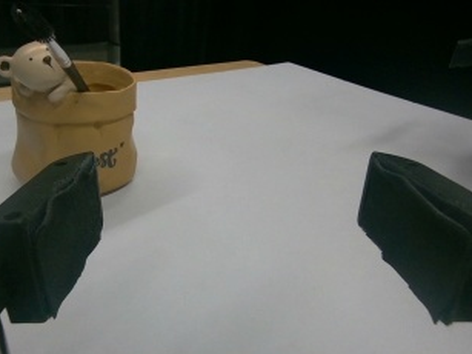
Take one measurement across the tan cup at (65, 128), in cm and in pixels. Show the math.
Physical size ≈ 6.9 cm
Endpoints: (17, 128), (131, 128)
Apparent size = 131 - 17 = 114 px
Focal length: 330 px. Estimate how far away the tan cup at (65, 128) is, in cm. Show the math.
Distance from the camera = focal length · physical size / apparent size = 330 · 6.9 / 114 = 20.0 cm
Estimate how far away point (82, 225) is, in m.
0.086
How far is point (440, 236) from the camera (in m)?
0.072
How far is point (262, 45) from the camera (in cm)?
127.1
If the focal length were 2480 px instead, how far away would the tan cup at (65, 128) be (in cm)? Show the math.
Distance from the camera = focal length · physical size / apparent size = 2480 · 6.9 / 114 = 150.1 cm
